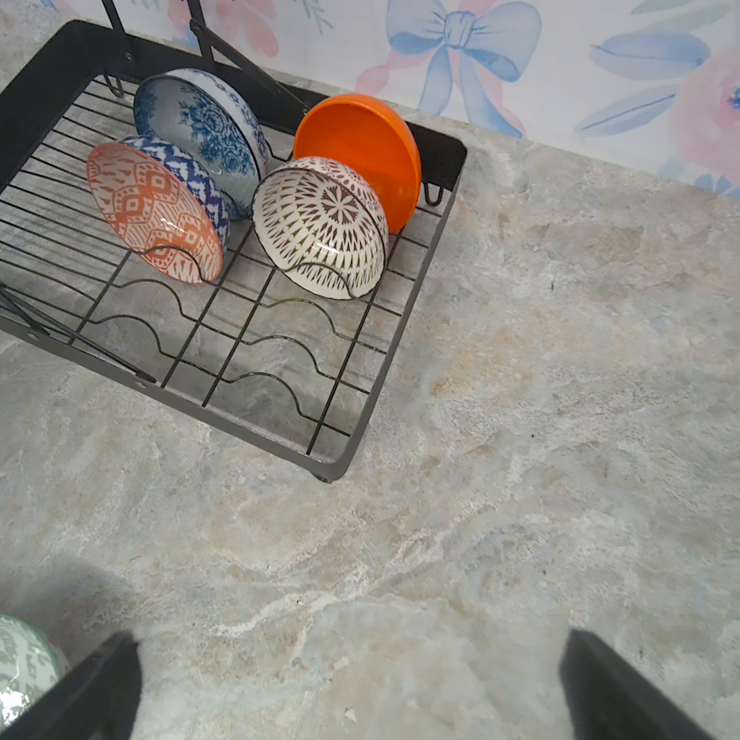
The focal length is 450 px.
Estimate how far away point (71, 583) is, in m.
0.331
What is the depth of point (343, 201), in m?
0.366
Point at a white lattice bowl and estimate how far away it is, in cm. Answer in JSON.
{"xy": [317, 209], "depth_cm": 38.1}
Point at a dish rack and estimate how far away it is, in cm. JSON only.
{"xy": [269, 359], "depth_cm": 38.8}
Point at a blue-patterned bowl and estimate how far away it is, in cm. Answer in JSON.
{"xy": [153, 145], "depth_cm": 31.2}
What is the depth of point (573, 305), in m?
0.404
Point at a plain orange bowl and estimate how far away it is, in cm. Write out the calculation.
Location: (353, 129)
Edge pixels: (312, 109), (418, 191)
Apparent span = √((418 − 312)² + (191 − 109)²) = 134 px
True span ≈ 10.1 cm
Distance from the camera = focal length × true span / apparent span = 450 × 10.1 / 134 = 33.9 cm
